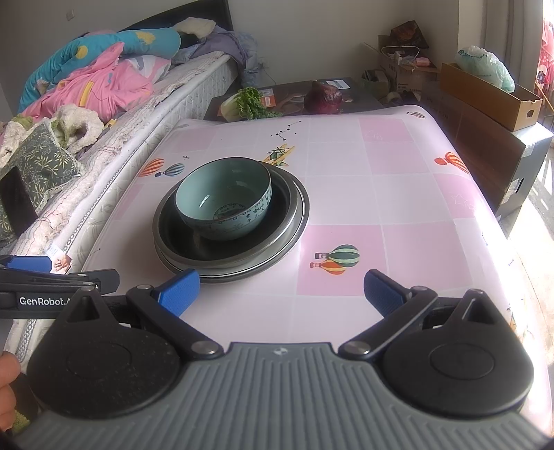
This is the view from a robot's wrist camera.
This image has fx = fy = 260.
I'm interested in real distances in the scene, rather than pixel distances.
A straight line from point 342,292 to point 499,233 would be 0.242 m long.
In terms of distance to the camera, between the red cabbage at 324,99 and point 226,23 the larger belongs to point 226,23.
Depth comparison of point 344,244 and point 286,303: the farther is point 344,244.
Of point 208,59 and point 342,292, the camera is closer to point 342,292.
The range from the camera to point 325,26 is 1.437 m.
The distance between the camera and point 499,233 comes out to 0.259 m.
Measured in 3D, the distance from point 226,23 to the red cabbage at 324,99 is 1.405 m.
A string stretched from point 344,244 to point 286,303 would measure 0.098 m.
